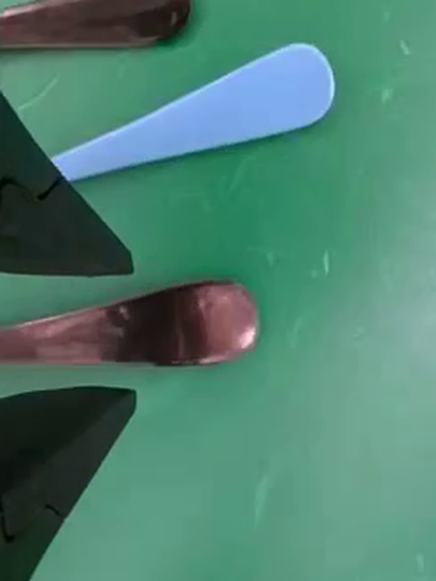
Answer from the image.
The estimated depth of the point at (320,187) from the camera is 140 mm.
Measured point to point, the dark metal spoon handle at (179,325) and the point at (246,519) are 57 mm apart.
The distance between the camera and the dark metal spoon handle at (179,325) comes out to 145 mm.
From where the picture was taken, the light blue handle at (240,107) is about 139 mm away.
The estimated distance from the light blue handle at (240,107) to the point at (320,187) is 28 mm.
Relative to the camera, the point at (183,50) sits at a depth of 141 mm.
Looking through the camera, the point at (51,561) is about 170 mm away.
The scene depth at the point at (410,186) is 136 mm.
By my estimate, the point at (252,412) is 151 mm from the camera.
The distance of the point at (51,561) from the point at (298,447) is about 84 mm.
